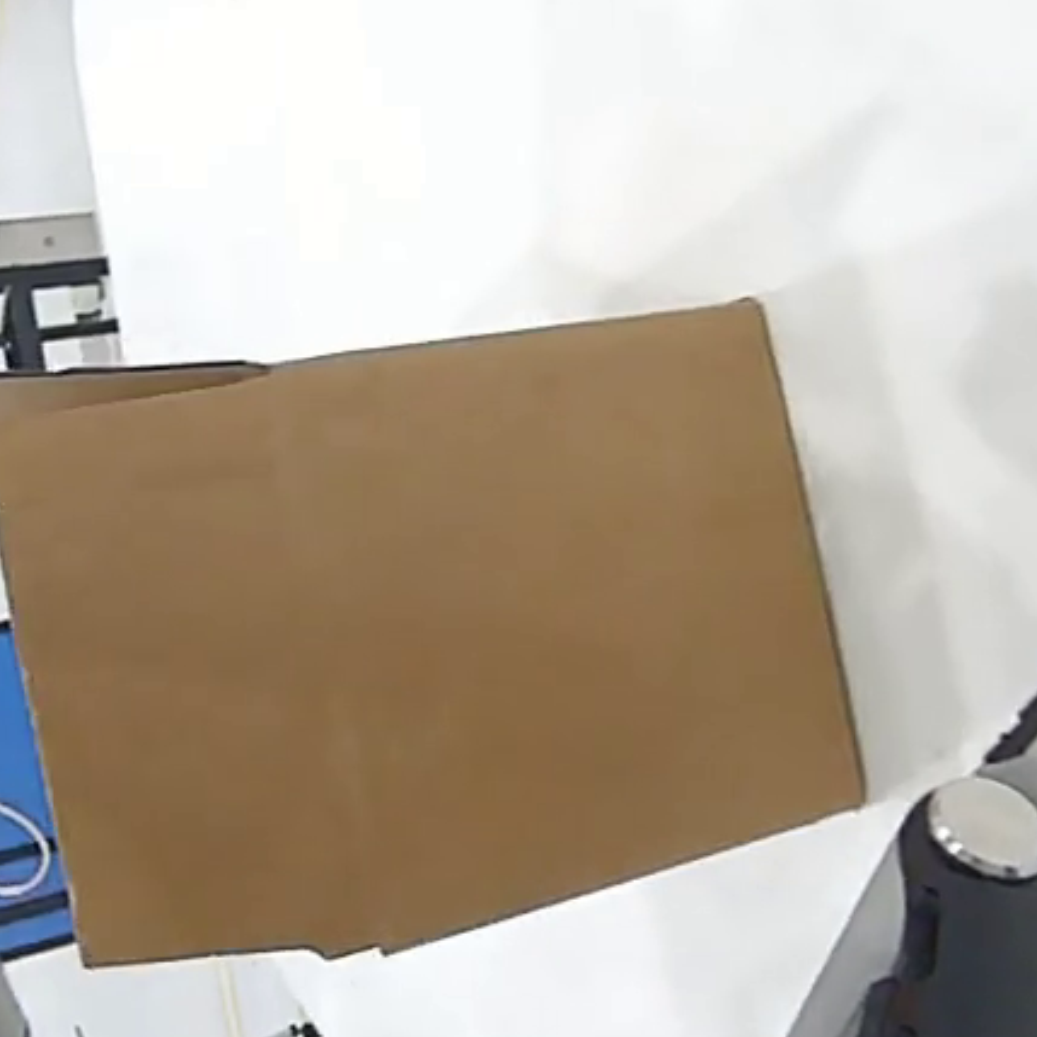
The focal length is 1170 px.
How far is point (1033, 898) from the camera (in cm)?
7.3
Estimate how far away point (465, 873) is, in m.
0.160
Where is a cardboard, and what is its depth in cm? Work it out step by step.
Position in the image: (414, 641)
Edge pixels: (122, 372), (159, 959)
Span in the image = sqrt((159 - 122)^2 + (959 - 372)^2) = 588 px
Real span ≈ 7.9 cm
Depth = focal length * real span / span in the image = 1170 * 7.9 / 588 = 15.7 cm
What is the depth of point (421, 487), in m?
0.161
